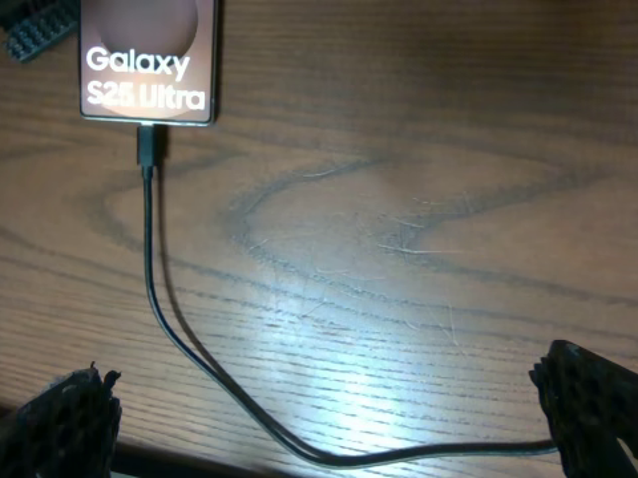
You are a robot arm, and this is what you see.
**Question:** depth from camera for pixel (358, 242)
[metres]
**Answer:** Estimated at 0.244 metres.

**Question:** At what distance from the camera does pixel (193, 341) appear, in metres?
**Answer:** 0.273 metres, roughly.

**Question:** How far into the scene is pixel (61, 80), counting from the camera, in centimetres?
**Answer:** Depth: 26.7 centimetres.

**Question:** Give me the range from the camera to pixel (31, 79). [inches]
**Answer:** Looks like 10.7 inches.

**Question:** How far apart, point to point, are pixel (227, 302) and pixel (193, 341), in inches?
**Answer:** Close to 1.4 inches.

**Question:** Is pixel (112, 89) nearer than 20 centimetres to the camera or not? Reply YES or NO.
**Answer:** NO

